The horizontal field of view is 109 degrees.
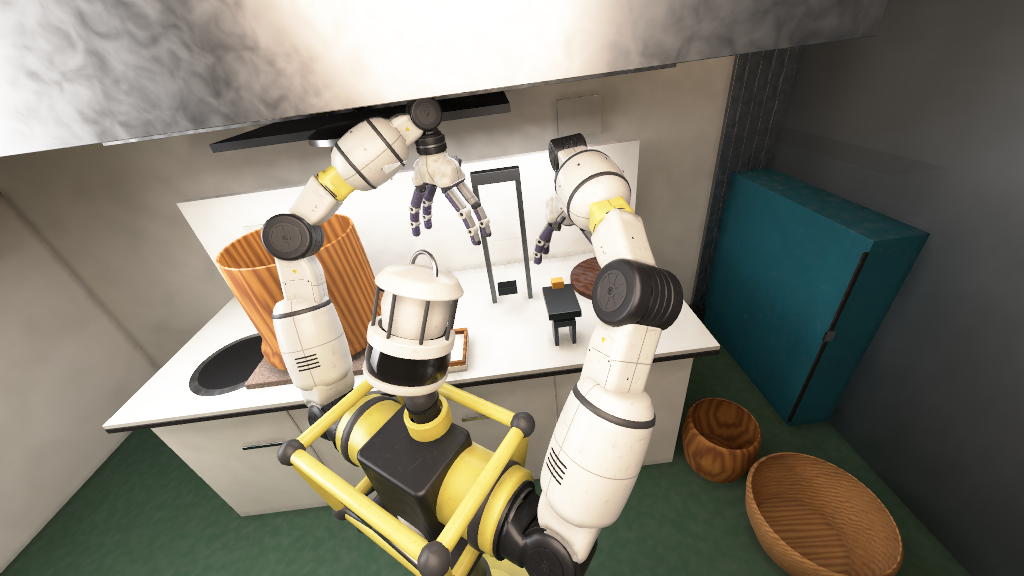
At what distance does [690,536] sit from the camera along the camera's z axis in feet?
5.73

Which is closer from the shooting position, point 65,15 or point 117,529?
point 65,15

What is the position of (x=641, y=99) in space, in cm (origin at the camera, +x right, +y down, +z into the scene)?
(74.5, -108.4, 212.2)

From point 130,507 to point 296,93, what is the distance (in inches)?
112.58

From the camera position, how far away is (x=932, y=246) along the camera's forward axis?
58.88 inches

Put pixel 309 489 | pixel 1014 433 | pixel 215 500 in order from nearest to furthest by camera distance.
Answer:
pixel 1014 433
pixel 309 489
pixel 215 500

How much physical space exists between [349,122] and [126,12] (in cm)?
60.5

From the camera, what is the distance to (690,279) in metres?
2.82

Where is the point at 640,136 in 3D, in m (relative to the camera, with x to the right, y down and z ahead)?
(0.777, -0.916, 2.232)

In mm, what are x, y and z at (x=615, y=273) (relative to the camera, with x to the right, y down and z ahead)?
(177, -25, 631)

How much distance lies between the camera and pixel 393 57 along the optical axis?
0.81 metres

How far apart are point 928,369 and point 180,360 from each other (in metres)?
3.42

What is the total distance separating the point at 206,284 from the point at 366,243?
140.5 centimetres

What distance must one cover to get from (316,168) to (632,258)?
2.20 meters

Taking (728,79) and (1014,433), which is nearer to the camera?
(1014,433)

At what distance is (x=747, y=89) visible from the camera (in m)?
2.10

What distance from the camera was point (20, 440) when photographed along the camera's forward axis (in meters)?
2.12

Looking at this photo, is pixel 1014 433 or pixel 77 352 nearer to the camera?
pixel 1014 433

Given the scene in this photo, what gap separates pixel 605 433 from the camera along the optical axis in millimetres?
595

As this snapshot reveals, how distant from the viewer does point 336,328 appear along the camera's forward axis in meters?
1.01

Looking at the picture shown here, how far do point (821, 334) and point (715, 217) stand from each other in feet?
3.30

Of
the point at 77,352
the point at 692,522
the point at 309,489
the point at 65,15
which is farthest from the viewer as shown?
the point at 77,352

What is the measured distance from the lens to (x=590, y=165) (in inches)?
30.20
